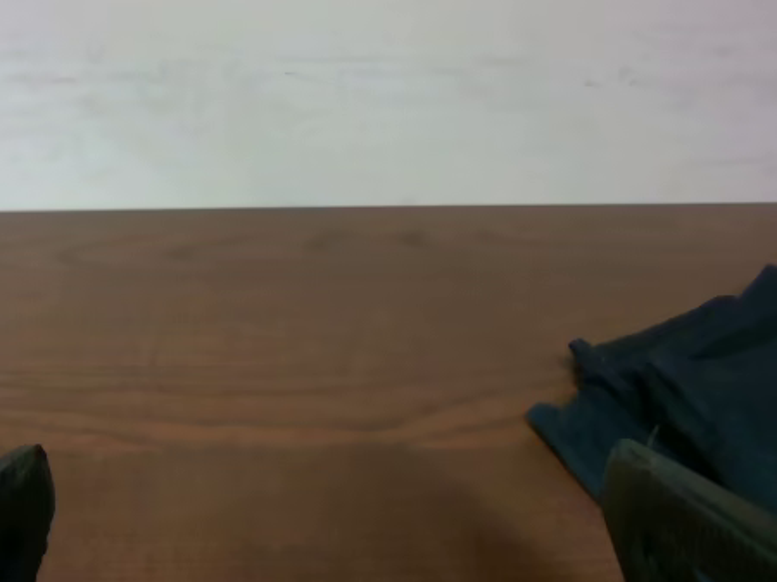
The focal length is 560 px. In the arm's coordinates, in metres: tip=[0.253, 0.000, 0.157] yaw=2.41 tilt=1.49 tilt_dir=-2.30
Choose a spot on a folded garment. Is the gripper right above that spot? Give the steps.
Folded garment: at (743, 391)
Spot straight below the gripper: below the picture
Error right in the picture: about 0.242 m
Error up in the picture: about 0.190 m
Picture right, in the arm's axes = (cos(yaw), sin(yaw)) = (cos(2.41), sin(2.41)) = (-0.744, 0.668)
Picture up, in the arm's axes = (-sin(yaw), cos(yaw)) = (-0.668, -0.744)
Move = error right * picture right + error up * picture up = 0.242 * (-0.744, 0.668) + 0.190 * (-0.668, -0.744) = (-0.307, 0.020) m
New position = tip + move = (0.253, 0.000) + (-0.307, 0.020) = (-0.054, 0.020) m
Distance to move = sqrt((-0.307)^2 + 0.020^2) = 0.308 m
Lined up (within 0.02 m)? 0.308 >= 0.02, so no
